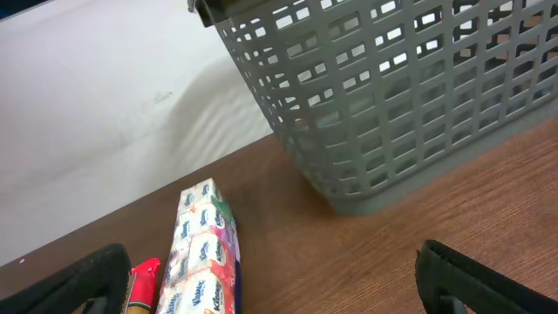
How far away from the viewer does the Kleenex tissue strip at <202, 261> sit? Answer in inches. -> 11 in or so.
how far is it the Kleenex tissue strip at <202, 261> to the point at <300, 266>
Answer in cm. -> Straight line: 10 cm.
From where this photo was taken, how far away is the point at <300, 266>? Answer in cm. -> Estimated at 31 cm.
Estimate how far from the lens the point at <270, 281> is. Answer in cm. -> Estimated at 30 cm.
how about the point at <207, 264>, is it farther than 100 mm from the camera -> Yes.
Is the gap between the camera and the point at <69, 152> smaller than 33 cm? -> No.
